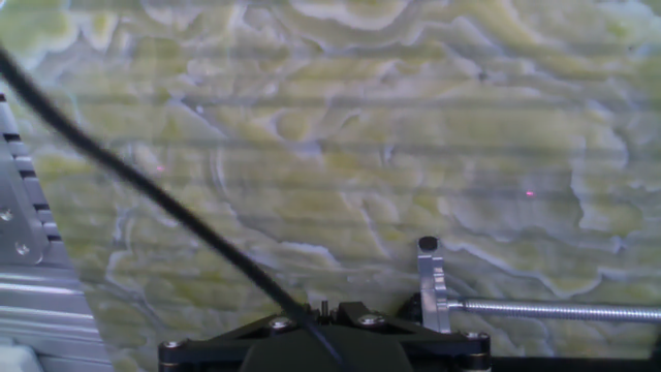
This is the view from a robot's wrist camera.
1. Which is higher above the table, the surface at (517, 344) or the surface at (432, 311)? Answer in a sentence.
It's the surface at (432, 311).
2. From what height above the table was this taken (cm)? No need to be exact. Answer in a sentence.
It's 35 cm up.
